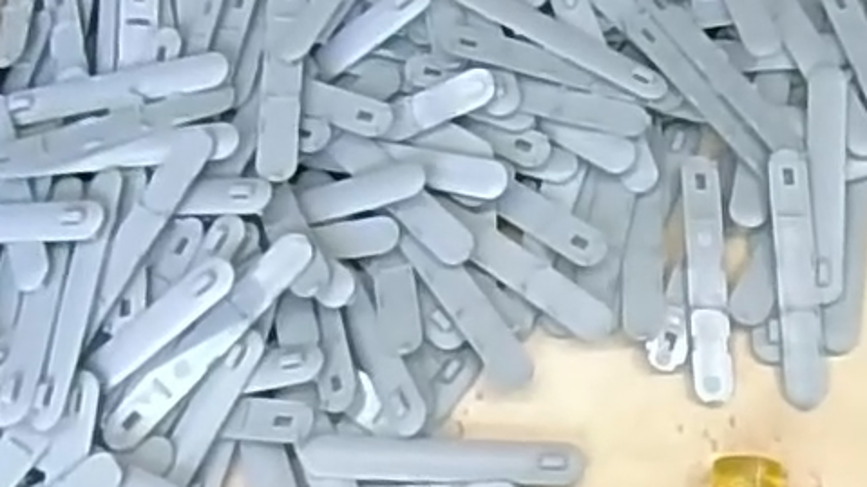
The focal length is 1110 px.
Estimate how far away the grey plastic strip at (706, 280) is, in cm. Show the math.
Opposite edges: (700, 156), (713, 404)
True size ≈ 9.2 cm
Size in the image = √((713 − 700)² + (404 − 156)²) = 248 px
Depth = focal length × true size / size in the image = 1110 × 9.2 / 248 = 41.2 cm
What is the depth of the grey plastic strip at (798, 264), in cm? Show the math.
Opposite edges: (788, 150), (806, 410)
True size ≈ 9.6 cm
Size in the image = √((806 − 788)² + (410 − 150)²) = 261 px
Depth = focal length × true size / size in the image = 1110 × 9.6 / 261 = 40.8 cm
